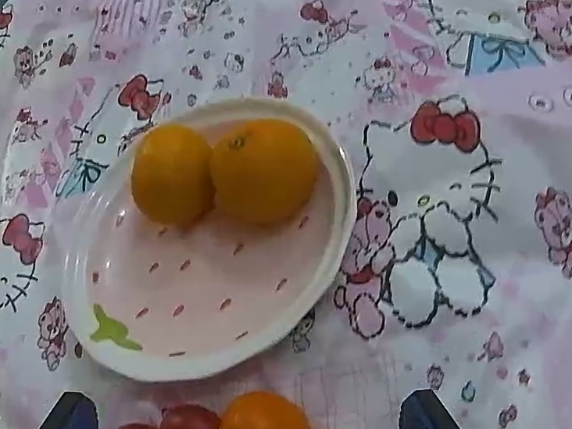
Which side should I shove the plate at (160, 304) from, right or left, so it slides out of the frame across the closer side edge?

right

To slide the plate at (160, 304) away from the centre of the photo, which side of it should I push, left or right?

right

